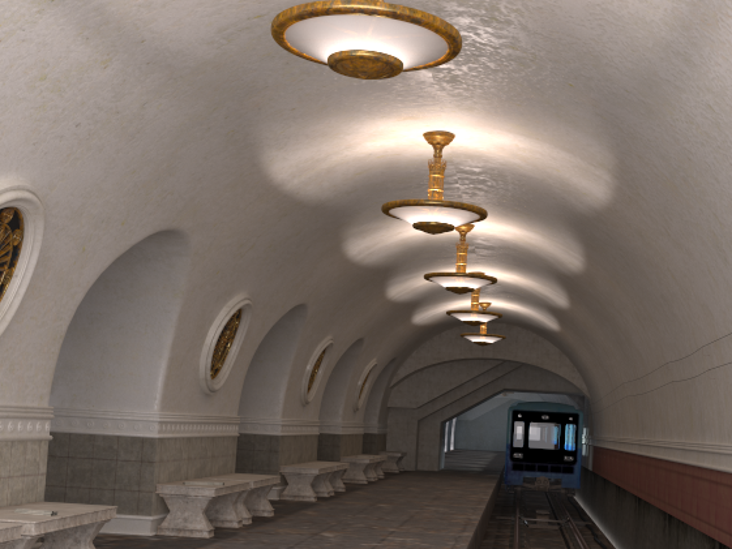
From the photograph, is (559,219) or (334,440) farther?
(334,440)

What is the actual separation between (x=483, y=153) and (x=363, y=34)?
5.83m

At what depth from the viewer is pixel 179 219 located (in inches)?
405

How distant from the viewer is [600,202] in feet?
37.6

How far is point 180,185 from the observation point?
974 cm

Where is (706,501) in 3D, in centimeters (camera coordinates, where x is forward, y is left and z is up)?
(1163, -351, -234)

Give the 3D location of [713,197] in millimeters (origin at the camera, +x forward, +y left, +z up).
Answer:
(8243, -2504, 558)

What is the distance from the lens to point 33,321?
8569 millimetres

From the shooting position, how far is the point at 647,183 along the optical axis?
9.53 meters

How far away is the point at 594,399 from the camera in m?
28.2

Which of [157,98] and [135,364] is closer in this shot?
[157,98]

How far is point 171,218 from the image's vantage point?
10.1 meters

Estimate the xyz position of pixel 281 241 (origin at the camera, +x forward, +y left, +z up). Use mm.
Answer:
(13172, 947, 361)

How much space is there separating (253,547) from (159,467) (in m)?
1.46

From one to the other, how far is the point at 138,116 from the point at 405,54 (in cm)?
278

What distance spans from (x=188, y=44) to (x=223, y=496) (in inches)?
258

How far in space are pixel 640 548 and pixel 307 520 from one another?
6.93 m

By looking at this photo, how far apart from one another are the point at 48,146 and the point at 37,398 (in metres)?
2.21

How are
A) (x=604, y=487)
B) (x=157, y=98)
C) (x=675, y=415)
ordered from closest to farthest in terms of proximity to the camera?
(x=157, y=98) < (x=675, y=415) < (x=604, y=487)

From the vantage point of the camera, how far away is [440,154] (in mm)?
11013

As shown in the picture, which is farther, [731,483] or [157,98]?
[731,483]

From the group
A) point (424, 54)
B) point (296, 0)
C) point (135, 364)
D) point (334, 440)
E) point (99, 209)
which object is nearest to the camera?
point (424, 54)

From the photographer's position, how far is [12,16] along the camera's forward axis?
627 centimetres
